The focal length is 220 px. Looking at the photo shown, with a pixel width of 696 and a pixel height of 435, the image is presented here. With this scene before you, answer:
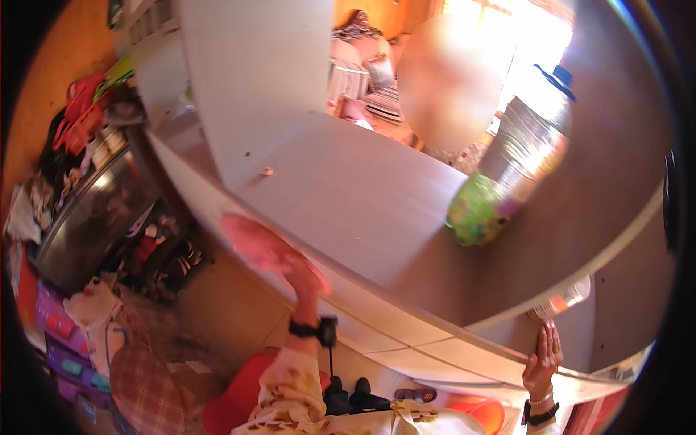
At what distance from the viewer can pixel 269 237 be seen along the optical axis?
15.03 inches

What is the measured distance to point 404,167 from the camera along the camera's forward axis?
18.90 inches

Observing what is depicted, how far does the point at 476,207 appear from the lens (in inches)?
11.24

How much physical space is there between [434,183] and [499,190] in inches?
8.89

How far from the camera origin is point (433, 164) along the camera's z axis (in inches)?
19.91

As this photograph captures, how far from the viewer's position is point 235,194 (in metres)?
0.39

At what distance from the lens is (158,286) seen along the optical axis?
3.291ft

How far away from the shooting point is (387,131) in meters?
1.79

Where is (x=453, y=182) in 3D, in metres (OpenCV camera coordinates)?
(0.263, -0.059, 0.475)

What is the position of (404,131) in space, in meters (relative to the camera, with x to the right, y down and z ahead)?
(0.552, -0.678, 1.854)

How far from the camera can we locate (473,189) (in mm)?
286

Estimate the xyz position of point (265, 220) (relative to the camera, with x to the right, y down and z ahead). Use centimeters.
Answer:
(-13.4, 2.4, 37.5)

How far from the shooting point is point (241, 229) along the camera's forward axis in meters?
0.39
